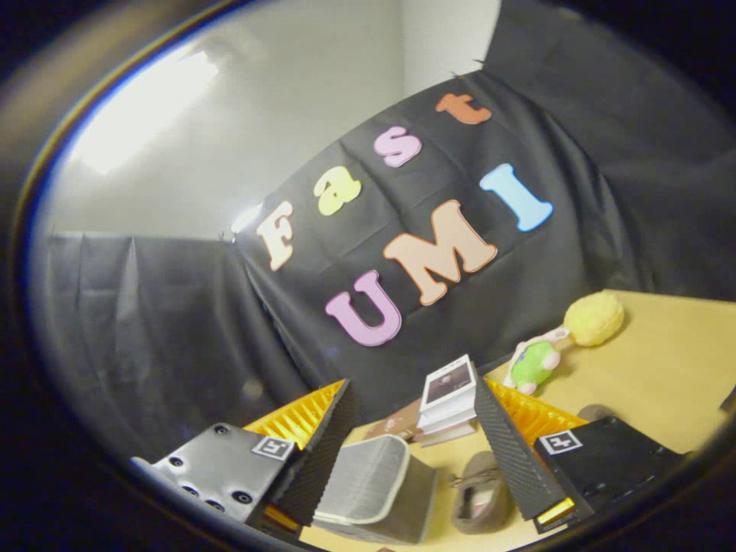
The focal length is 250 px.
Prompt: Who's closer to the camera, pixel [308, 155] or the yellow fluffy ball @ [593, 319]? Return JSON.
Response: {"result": "yellow fluffy ball @ [593, 319]"}

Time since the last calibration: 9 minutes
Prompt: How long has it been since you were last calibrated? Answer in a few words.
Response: 9 minutes

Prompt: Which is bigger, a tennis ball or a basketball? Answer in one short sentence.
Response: A basketball is bigger than a tennis ball.

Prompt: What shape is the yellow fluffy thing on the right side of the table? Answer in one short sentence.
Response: It is roughly round, like a ball.

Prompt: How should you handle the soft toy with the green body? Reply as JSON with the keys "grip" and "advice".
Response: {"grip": "gentle", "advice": "Close your fingers softly around its body and lift without pulling on its limbs."}

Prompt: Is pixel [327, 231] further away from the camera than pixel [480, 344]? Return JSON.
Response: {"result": true}

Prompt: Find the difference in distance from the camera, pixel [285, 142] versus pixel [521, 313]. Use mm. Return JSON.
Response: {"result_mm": 399}

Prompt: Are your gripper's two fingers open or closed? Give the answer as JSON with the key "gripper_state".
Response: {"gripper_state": "open"}

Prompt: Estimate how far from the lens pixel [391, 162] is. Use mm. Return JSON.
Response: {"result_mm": 1035}

